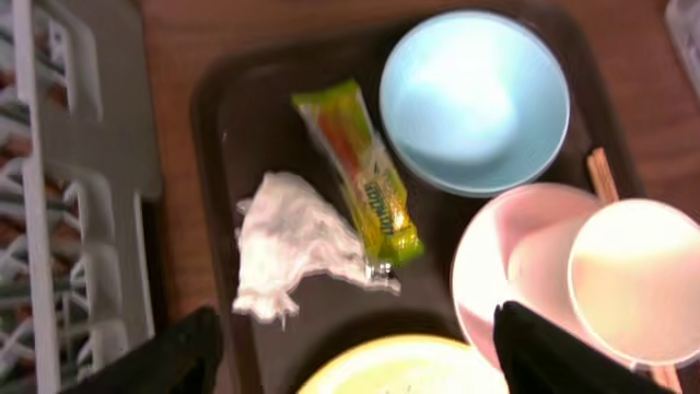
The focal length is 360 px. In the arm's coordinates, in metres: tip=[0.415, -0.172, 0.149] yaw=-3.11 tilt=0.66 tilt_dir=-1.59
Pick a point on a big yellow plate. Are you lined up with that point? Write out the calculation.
Big yellow plate: at (413, 364)
Where the gripper would land if lowered straight down: (342, 291)
Error right in the image ≈ 0.047 m
Error up in the image ≈ -0.046 m
Image right, in the arm's axes = (cos(yaw), sin(yaw)) = (cos(-3.11), sin(-3.11)) = (-1.000, -0.032)
Image up, in the arm's axes = (-sin(yaw), cos(yaw)) = (0.032, -1.000)
Move = error right × image right + error up × image up = 0.047 × (-1.000, -0.032) + (-0.046) × (0.032, -1.000) = (-0.048, 0.044) m
Goal = tip + move = (0.415, -0.172) + (-0.048, 0.044) = (0.367, -0.128) m
Length of the move = √((-0.048)² + 0.044²) = 0.065 m
Lined up (within 0.02 m)? 0.065 ≥ 0.02, so no
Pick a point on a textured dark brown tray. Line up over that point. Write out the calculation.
Textured dark brown tray: at (252, 140)
Where the gripper would land if lowered straight down: (342, 291)
Error right in the image ≈ -0.068 m
Error up in the image ≈ 0.107 m
Image right, in the arm's axes = (cos(yaw), sin(yaw)) = (cos(-3.11), sin(-3.11)) = (-1.000, -0.032)
Image up, in the arm's axes = (-sin(yaw), cos(yaw)) = (0.032, -1.000)
Move = error right × image right + error up × image up = -0.068 × (-1.000, -0.032) + 0.107 × (0.032, -1.000) = (0.071, -0.105) m
Goal = tip + move = (0.415, -0.172) + (0.071, -0.105) = (0.486, -0.277) m
Length of the move = √(0.071² + (-0.105)²) = 0.127 m
Lined up to begin with (within 0.02 m)? 0.127 ≥ 0.02, so no
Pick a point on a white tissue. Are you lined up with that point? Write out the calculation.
White tissue: at (298, 240)
Where the gripper would land if lowered straight down: (342, 291)
Error right in the image ≈ -0.029 m
Error up in the image ≈ 0.033 m
Image right, in the arm's axes = (cos(yaw), sin(yaw)) = (cos(-3.11), sin(-3.11)) = (-1.000, -0.032)
Image up, in the arm's axes = (-sin(yaw), cos(yaw)) = (0.032, -1.000)
Move = error right × image right + error up × image up = -0.029 × (-1.000, -0.032) + 0.033 × (0.032, -1.000) = (0.030, -0.032) m
Goal = tip + move = (0.415, -0.172) + (0.030, -0.032) = (0.445, -0.204) m
Length of the move = √(0.030² + (-0.032)²) = 0.044 m
Lined up (within 0.02 m)? 0.044 ≥ 0.02, so no
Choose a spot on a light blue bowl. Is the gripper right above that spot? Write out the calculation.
Light blue bowl: at (475, 91)
Where the gripper would land if lowered straight down: (342, 291)
Error right in the image ≈ 0.098 m
Error up in the image ≈ 0.148 m
Image right, in the arm's axes = (cos(yaw), sin(yaw)) = (cos(-3.11), sin(-3.11)) = (-1.000, -0.032)
Image up, in the arm's axes = (-sin(yaw), cos(yaw)) = (0.032, -1.000)
Move = error right × image right + error up × image up = 0.098 × (-1.000, -0.032) + 0.148 × (0.032, -1.000) = (-0.093, -0.151) m
Goal = tip + move = (0.415, -0.172) + (-0.093, -0.151) = (0.322, -0.323) m
Length of the move = √((-0.093)² + (-0.151)²) = 0.177 m
Lined up (within 0.02 m)? 0.177 ≥ 0.02, so no
